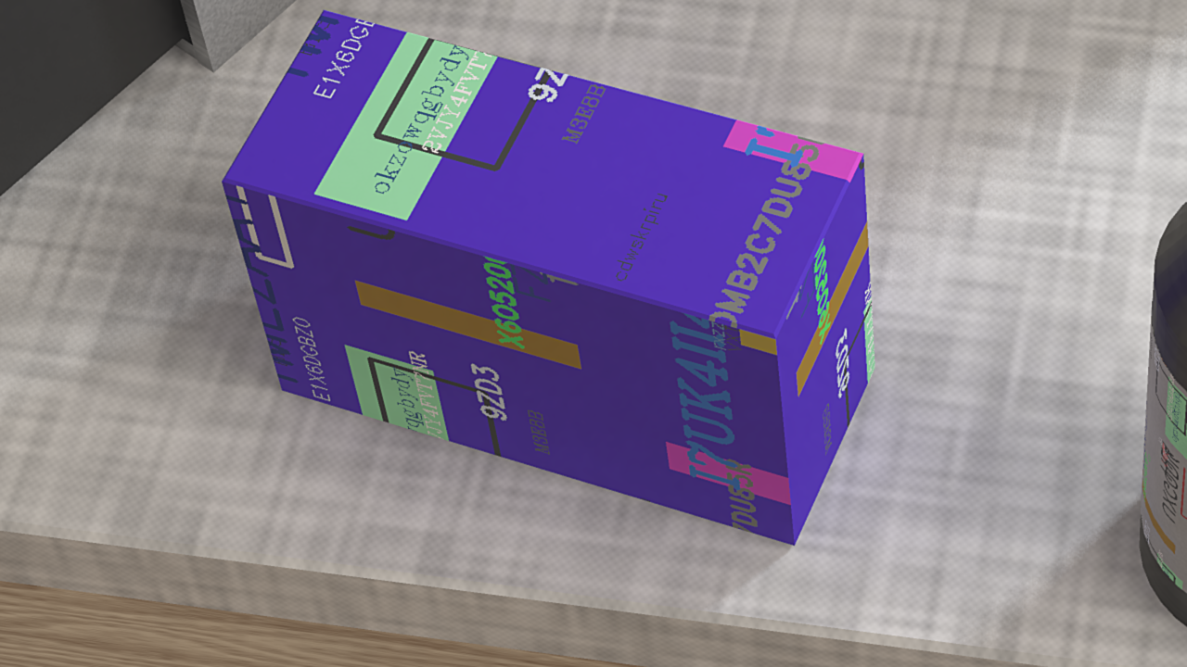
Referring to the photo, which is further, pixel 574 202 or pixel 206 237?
pixel 206 237

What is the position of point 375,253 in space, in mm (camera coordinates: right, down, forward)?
(-53, -19, 857)

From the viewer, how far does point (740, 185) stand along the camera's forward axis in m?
0.84

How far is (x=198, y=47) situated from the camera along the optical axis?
0.99 metres

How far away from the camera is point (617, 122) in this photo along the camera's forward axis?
85.7 cm

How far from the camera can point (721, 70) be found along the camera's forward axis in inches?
38.62

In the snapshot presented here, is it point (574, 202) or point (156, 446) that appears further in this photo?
point (156, 446)

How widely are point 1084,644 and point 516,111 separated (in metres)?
0.19

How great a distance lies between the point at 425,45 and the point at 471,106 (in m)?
0.02

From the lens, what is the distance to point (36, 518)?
915 mm

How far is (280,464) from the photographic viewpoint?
0.92 m

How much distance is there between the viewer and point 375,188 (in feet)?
2.79

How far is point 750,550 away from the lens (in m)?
0.89

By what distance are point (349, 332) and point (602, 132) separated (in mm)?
87

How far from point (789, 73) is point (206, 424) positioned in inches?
7.43

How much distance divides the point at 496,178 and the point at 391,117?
0.03 m

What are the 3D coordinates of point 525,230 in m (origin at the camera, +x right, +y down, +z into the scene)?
(-0.016, -0.024, 0.840)

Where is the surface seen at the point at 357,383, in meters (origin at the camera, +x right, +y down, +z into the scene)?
(-0.060, 0.013, 0.911)

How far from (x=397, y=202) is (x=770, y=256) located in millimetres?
91

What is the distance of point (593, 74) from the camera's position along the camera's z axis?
0.98m

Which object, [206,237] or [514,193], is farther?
[206,237]
